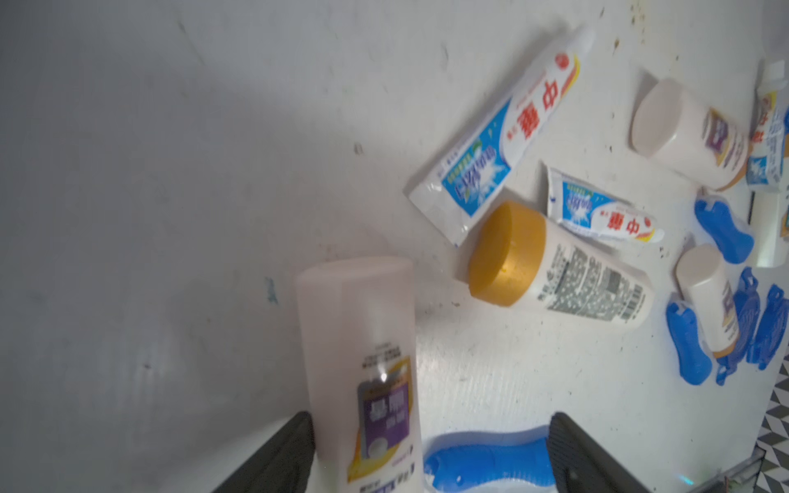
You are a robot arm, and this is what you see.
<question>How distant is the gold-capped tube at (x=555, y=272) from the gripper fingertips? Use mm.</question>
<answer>84</answer>
